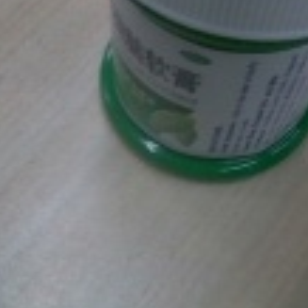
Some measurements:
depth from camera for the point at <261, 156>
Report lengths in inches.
That's 4.2 inches.

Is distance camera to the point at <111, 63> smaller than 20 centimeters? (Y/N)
Y

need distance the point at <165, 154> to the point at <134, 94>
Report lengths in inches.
Roughly 0.6 inches in a straight line.

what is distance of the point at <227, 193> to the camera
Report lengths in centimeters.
It's roughly 10.6 centimeters from the lens.

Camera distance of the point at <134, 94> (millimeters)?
Maybe 96 millimeters.

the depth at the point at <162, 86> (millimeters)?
Estimated at 86 millimeters.

